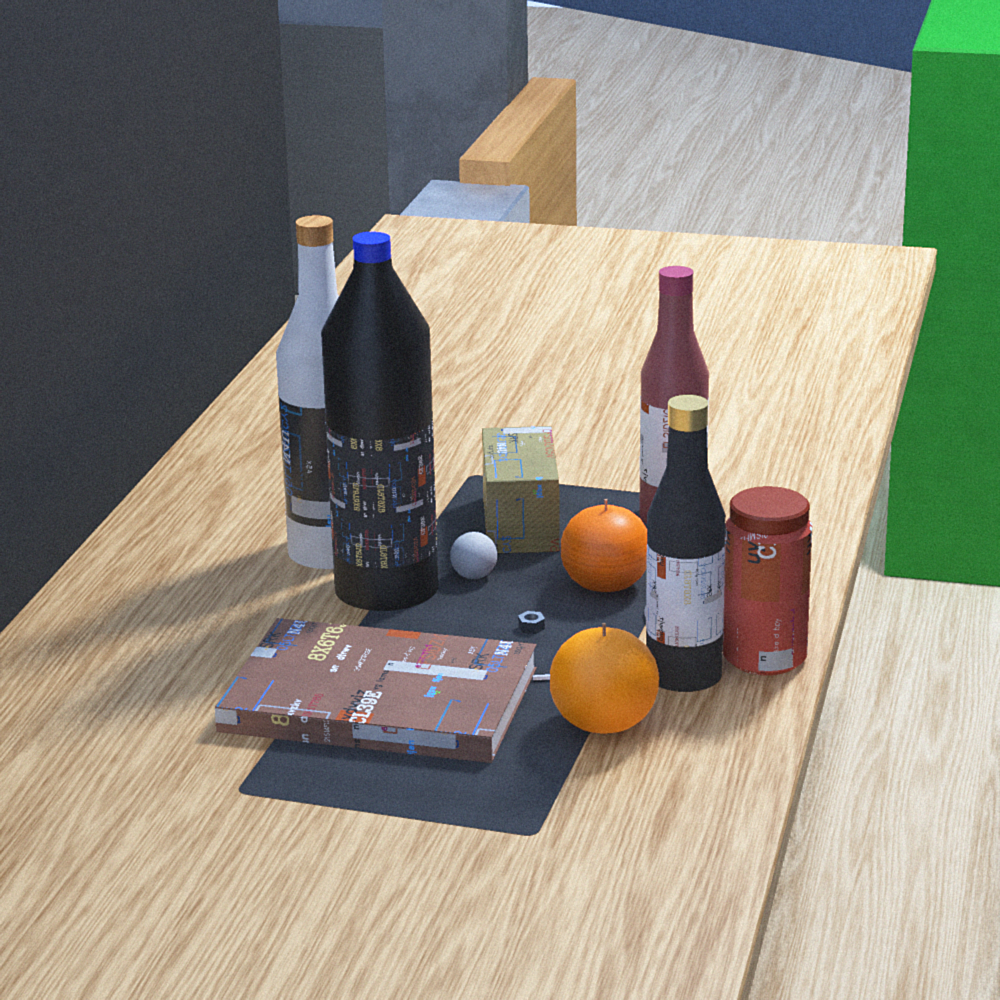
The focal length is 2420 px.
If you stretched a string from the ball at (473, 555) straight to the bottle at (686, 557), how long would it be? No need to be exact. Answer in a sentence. The vector from the ball at (473, 555) to the bottle at (686, 557) has a length of 0.3 m.
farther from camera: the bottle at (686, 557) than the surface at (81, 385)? no
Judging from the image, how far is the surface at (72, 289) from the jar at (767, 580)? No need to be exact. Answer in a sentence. Measured point to point, the surface at (72, 289) and the jar at (767, 580) are 0.9 m apart.
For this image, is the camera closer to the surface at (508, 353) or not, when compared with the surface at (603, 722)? no
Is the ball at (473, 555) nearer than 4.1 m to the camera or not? yes
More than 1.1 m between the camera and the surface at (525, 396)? yes
